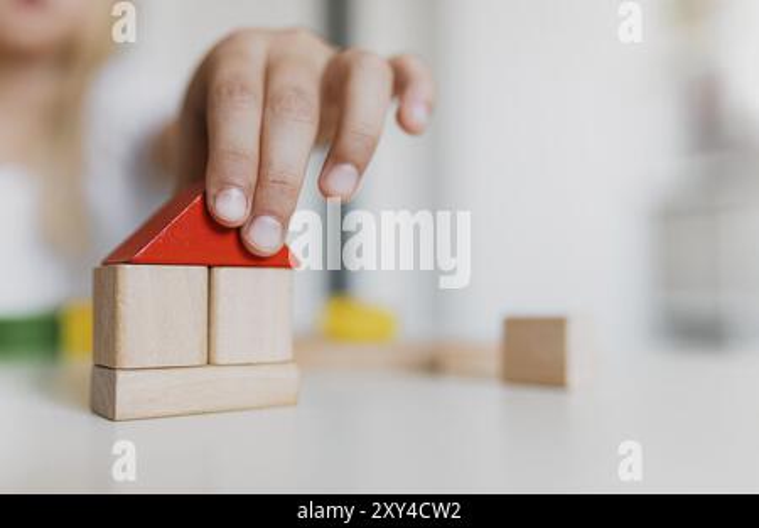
In this image, the depth of the red triangular wooden block at x=189, y=238 is roughly 296 mm.
